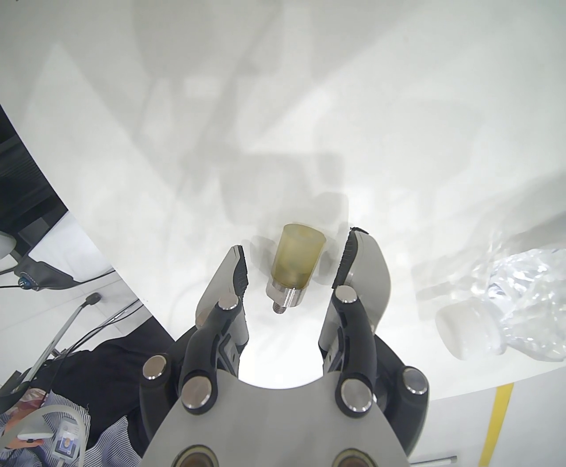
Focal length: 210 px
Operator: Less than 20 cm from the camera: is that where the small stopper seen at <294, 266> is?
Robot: yep
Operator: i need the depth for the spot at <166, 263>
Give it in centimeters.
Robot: Estimated at 16.0 cm.
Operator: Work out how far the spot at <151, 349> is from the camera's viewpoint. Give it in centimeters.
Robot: Maybe 50.2 cm.
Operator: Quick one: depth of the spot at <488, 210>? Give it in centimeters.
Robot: Its depth is about 11.7 cm.
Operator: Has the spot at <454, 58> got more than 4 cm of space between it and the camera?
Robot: yep
